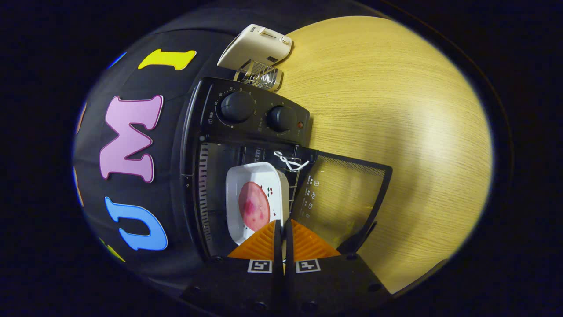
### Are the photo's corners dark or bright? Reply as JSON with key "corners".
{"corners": "dark"}

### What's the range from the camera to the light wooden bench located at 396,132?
121 millimetres.

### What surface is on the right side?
It is a light, wood-grain tabletop.

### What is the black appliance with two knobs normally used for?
Toasting or heating food

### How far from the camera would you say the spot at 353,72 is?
160 millimetres.

